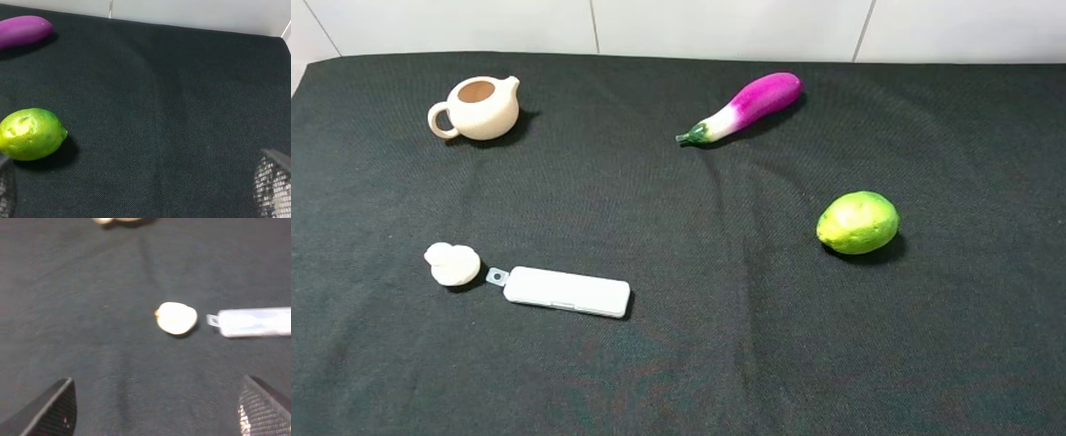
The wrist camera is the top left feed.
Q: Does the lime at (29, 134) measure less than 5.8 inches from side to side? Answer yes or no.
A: yes
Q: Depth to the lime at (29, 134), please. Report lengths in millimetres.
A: roughly 334 millimetres
